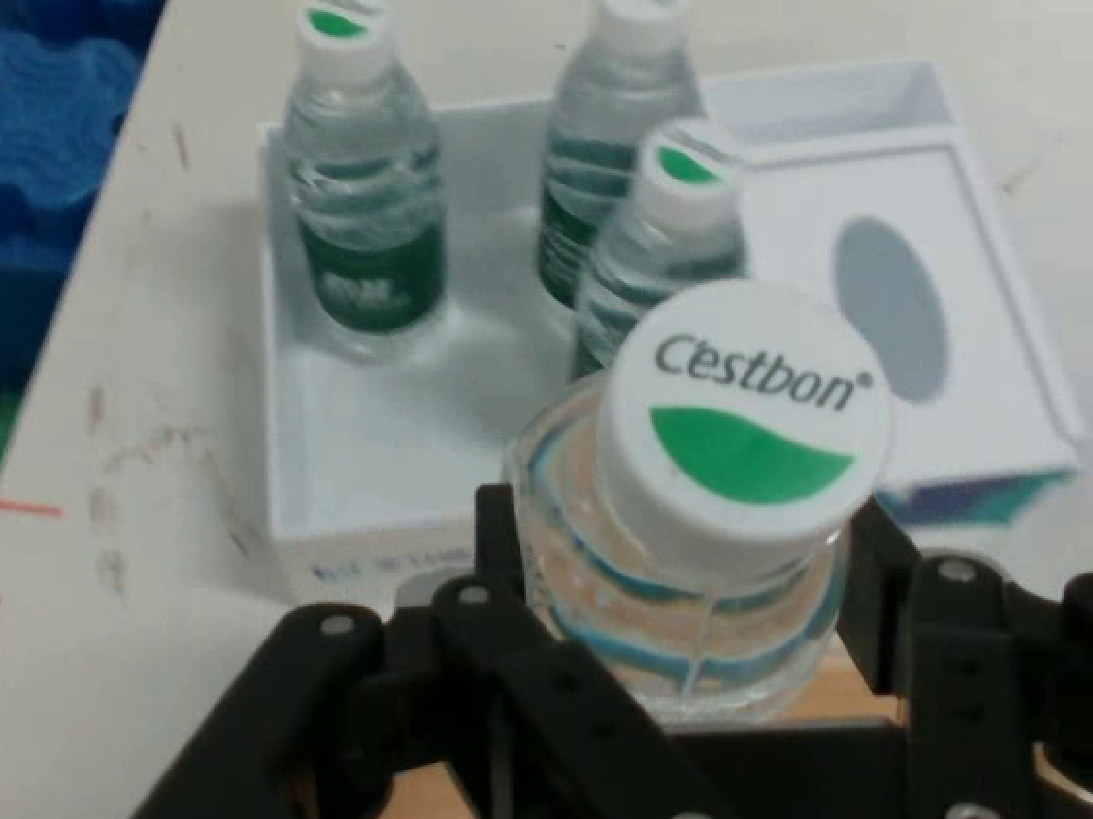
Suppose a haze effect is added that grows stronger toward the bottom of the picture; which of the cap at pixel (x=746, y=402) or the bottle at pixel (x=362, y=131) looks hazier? the cap
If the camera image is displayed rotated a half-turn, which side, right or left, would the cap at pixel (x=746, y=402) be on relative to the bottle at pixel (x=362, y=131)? left
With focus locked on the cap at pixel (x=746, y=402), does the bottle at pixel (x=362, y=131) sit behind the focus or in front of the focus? behind the focus
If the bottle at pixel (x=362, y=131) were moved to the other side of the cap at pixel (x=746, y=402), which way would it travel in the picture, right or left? right
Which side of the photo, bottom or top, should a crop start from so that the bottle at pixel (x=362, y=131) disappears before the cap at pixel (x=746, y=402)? top
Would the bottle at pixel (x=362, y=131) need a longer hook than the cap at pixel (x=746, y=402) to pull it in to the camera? yes
